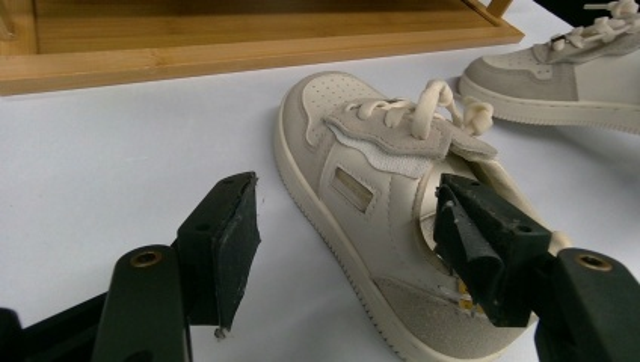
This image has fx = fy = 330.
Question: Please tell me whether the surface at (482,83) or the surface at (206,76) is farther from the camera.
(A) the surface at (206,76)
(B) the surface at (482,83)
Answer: B

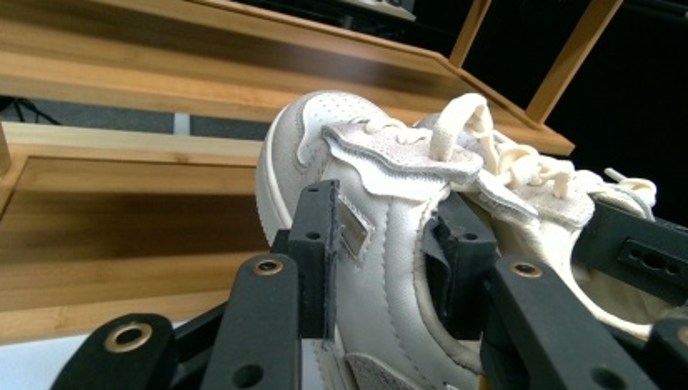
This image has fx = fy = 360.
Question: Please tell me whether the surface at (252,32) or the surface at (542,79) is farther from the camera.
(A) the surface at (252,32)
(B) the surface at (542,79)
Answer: B

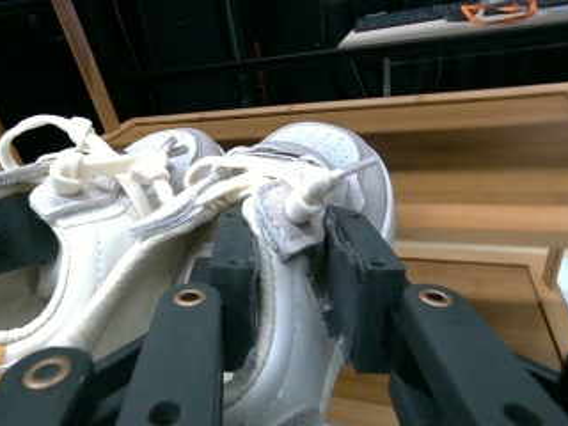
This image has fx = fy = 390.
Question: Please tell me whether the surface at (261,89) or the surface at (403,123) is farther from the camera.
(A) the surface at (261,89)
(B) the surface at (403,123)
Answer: A

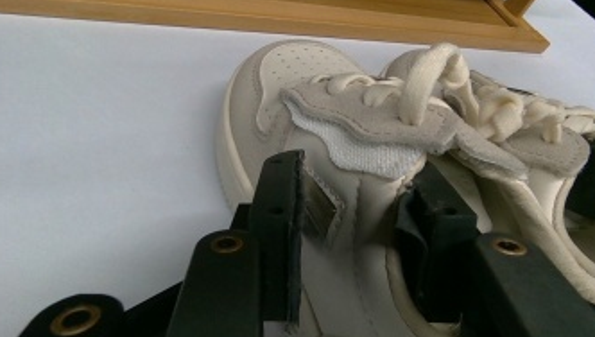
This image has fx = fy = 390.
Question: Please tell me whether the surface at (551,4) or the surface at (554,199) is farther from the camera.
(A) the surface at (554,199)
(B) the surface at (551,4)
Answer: B

